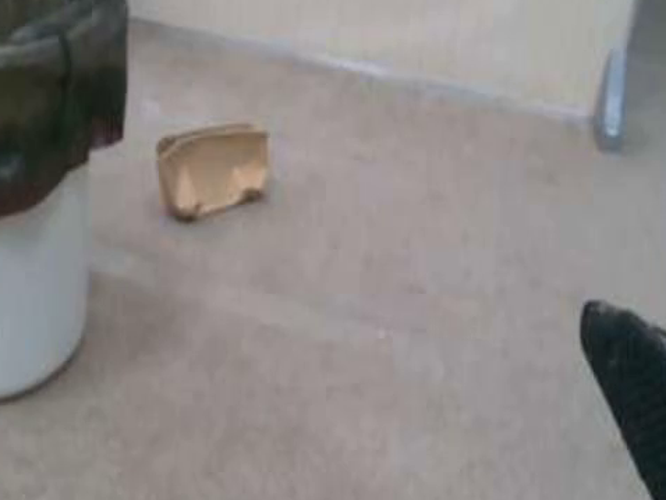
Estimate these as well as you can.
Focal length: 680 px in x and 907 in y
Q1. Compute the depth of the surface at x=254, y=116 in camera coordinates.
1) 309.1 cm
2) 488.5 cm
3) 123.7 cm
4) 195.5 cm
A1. 3)

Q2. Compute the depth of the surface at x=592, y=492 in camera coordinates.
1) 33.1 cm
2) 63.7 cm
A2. 2)

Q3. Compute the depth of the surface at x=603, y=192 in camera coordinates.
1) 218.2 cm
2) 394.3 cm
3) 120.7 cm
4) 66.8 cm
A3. 3)

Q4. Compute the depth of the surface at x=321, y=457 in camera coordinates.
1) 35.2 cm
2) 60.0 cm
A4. 2)

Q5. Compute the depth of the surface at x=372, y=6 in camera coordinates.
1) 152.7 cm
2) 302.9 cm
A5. 1)

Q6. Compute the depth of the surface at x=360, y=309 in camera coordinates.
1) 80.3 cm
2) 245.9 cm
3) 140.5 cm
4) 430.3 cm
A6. 1)

